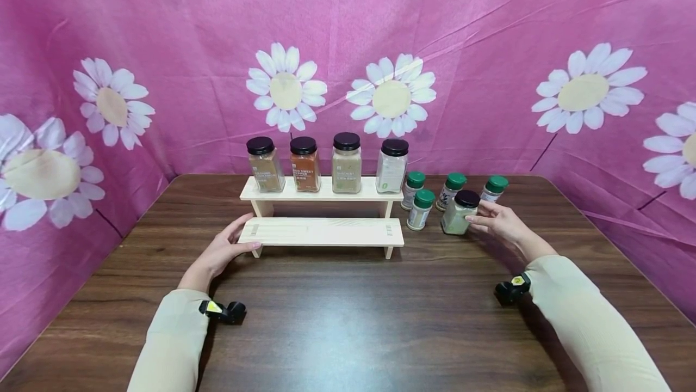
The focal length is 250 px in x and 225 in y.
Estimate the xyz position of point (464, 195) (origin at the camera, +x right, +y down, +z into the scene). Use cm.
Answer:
(22.4, -0.3, 46.1)

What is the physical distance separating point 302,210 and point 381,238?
0.690 ft

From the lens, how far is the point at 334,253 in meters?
0.491

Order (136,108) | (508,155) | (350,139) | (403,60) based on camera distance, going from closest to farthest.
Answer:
(350,139) < (403,60) < (136,108) < (508,155)

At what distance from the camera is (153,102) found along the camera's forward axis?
55.6 centimetres

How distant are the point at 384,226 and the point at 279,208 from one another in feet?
0.823

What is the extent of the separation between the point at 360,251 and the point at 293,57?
1.471 feet

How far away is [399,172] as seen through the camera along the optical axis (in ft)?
1.384

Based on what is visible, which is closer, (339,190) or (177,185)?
(339,190)

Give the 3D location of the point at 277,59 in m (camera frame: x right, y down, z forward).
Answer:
(-0.134, -0.309, 0.513)

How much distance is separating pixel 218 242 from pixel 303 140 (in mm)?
244

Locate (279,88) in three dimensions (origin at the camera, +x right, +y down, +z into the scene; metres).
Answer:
(-0.135, -0.255, 0.537)

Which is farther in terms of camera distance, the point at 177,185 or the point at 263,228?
the point at 177,185

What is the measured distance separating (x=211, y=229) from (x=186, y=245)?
0.056 metres

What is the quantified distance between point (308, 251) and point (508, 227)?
358 mm

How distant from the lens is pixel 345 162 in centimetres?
40.6

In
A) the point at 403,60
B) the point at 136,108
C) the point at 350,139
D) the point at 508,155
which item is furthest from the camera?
the point at 508,155

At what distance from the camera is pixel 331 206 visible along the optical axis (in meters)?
0.562

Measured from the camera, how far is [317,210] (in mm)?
571

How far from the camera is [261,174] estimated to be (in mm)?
425

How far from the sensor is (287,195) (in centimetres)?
45.9

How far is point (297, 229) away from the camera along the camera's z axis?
0.470 meters

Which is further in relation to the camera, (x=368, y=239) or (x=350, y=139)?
(x=368, y=239)
